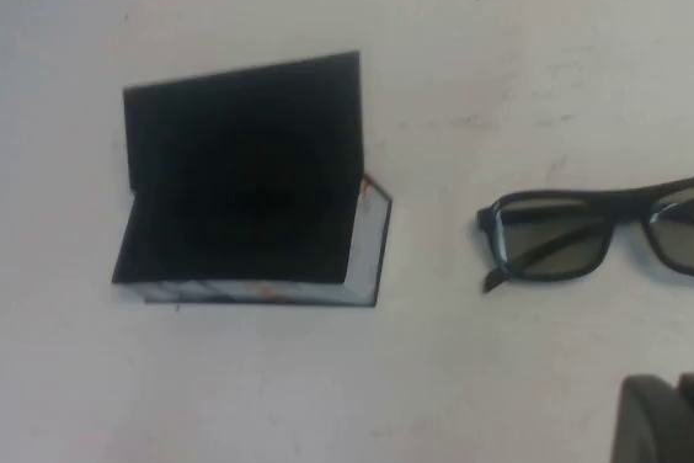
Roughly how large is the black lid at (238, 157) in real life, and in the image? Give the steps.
Real size ≈ 12.3 cm
Endpoints: (238, 72), (238, 278)
Size in the image = 278 - 72 = 206 px
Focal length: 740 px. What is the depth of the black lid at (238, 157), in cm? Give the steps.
Depth = focal length × real size / size in the image = 740 × 12.3 / 206 = 44.2 cm
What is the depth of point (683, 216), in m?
0.344
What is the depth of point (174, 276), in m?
0.427
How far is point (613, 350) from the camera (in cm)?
34.0
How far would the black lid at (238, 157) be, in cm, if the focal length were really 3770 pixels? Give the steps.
Depth = focal length × real size / size in the image = 3770 × 12.3 / 206 = 225.1 cm
